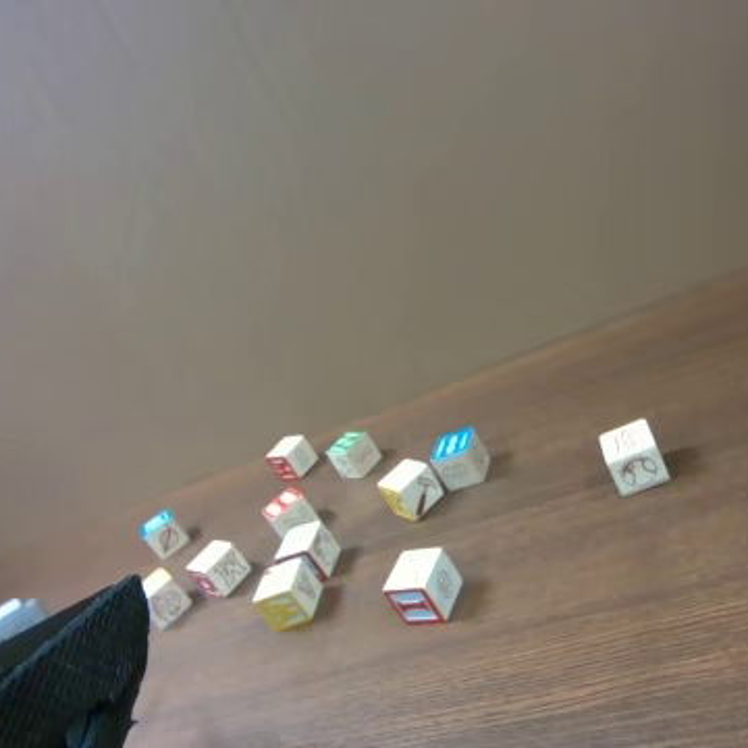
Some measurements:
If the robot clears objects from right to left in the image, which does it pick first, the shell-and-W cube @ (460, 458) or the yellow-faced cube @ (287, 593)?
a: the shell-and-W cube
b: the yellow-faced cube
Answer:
a: the shell-and-W cube
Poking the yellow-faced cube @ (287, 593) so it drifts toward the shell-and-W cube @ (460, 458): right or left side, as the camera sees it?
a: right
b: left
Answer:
b: left
